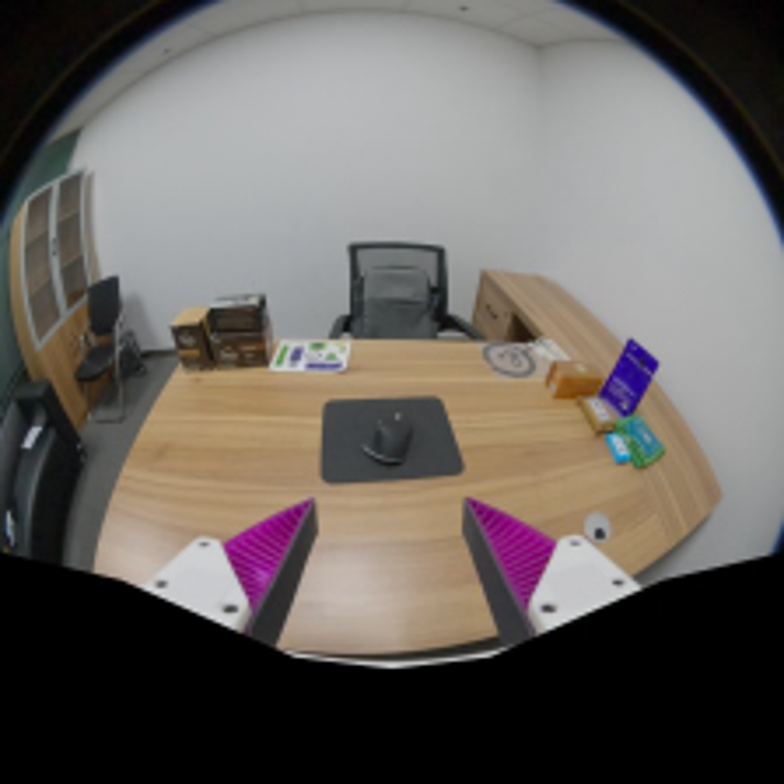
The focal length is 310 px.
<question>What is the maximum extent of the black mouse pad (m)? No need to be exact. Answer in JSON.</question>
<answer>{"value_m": 0.26}</answer>
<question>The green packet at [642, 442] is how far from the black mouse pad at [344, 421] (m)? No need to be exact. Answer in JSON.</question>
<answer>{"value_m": 0.72}</answer>
